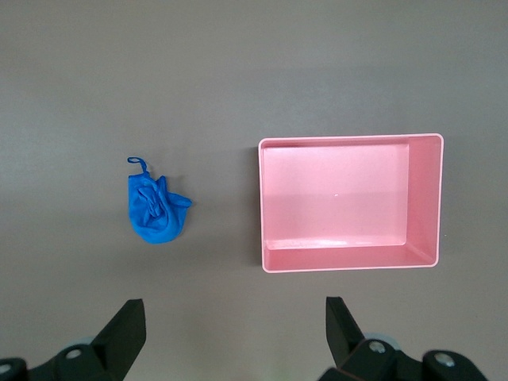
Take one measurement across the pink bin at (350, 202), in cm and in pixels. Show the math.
Actual size ≈ 33.0 cm
Opposite edges: (261, 205), (439, 200)
Size in the image = √((439 - 261)² + (205 - 200)²) = 178 px
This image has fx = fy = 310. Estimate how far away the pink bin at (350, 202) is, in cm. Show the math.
Distance from the camera = focal length × actual size / size in the image = 310 × 33.0 / 178 = 57.5 cm
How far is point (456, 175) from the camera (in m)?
0.626
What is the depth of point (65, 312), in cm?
67.0
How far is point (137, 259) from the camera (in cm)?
65.5
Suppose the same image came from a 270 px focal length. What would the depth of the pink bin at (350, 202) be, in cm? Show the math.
Distance from the camera = focal length × actual size / size in the image = 270 × 33.0 / 178 = 50.1 cm
